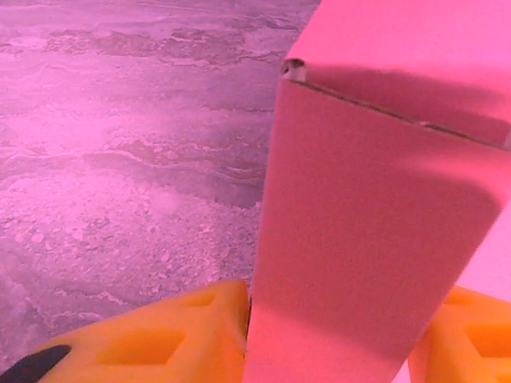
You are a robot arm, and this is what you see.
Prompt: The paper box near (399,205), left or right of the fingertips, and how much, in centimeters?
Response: Estimate: 0.9 cm to the right.

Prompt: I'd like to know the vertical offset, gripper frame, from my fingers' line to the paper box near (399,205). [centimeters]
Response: Roughly 4.1 cm up.

